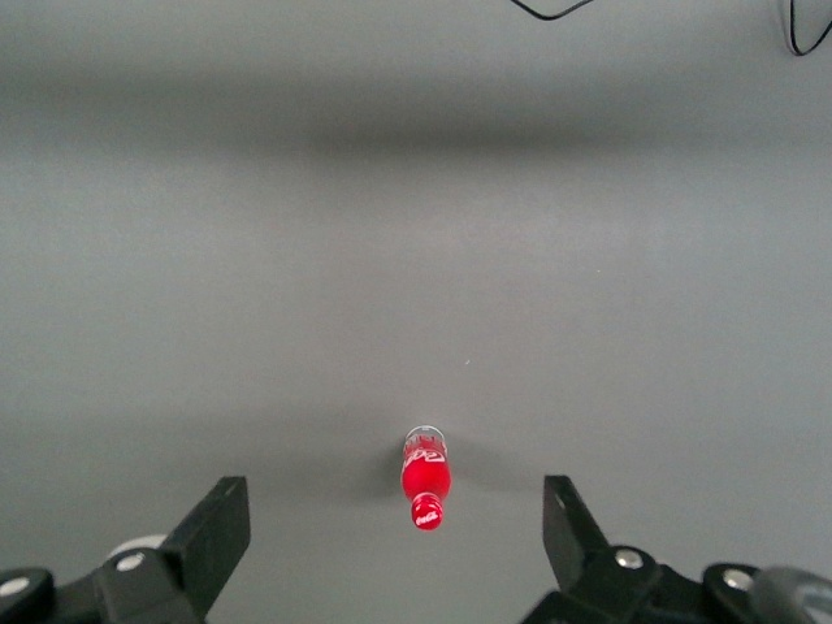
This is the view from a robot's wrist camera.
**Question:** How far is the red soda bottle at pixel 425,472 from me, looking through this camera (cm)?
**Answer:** 54.1

